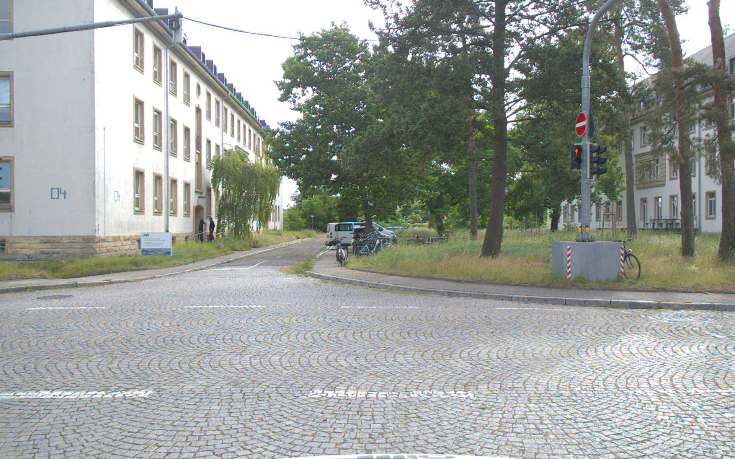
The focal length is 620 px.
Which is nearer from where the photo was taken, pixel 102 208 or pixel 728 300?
pixel 728 300

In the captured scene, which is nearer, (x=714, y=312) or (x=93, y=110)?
(x=714, y=312)

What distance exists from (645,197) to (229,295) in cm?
5671

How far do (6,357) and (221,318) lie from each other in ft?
11.7

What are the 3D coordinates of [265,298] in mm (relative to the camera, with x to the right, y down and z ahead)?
(-2368, 1508, 13478)

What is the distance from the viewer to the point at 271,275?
20.1 metres

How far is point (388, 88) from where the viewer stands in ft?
69.5

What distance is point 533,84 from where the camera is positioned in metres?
19.3

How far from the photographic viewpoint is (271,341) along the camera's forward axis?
8.14 m

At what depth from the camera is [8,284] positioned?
55.9 ft

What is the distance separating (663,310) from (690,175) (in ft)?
37.8

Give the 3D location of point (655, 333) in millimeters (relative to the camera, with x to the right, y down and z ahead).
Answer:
(3964, 1443, 8690)

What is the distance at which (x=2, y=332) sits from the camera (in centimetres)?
895

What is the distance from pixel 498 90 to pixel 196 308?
499 inches

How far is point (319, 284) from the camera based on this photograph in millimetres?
17368

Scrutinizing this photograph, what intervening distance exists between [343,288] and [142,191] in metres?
20.0

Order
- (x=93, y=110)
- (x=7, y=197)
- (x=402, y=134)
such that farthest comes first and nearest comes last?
(x=7, y=197), (x=93, y=110), (x=402, y=134)

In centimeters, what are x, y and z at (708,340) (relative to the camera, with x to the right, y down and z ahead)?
(445, 146, 821)

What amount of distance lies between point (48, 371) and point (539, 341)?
585 cm

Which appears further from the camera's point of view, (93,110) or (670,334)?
(93,110)

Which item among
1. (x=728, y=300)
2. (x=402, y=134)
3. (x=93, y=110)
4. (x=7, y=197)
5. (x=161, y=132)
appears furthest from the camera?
(x=161, y=132)

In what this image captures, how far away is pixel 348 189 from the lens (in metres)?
39.8

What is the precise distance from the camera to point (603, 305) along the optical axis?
12.9m
